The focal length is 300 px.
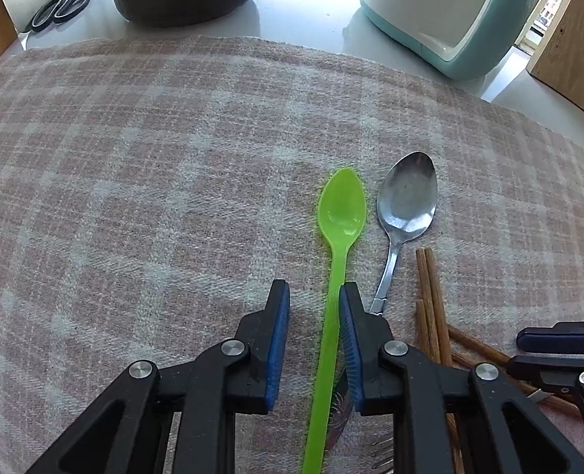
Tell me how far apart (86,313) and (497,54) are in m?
0.30

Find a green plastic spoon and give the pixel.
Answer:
[333,297]

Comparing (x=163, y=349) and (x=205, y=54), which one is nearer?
(x=163, y=349)

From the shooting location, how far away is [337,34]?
0.22m

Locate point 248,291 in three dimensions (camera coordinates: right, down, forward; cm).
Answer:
(-2.0, 2.4, 13.4)

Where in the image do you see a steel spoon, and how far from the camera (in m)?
[407, 204], 0.151 m

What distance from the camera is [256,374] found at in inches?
3.00

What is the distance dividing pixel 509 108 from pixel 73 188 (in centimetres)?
35.7

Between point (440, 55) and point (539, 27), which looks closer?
point (440, 55)

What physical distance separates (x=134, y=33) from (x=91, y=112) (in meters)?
0.10

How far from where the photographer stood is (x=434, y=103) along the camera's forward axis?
0.639 ft

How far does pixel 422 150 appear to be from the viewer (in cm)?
17.6

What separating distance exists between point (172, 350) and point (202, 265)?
42 mm

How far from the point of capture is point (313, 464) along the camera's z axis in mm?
104

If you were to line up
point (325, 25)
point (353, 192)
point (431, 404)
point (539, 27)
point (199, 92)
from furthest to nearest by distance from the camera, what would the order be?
point (539, 27)
point (325, 25)
point (199, 92)
point (353, 192)
point (431, 404)

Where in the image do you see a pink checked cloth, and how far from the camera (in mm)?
(115,179), 146 mm

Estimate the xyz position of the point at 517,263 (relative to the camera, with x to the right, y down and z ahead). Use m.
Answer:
(0.144, 0.020, 0.154)

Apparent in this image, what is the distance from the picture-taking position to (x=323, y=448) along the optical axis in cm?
10.7

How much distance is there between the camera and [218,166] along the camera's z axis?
155 mm

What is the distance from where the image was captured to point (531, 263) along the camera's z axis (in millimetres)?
155
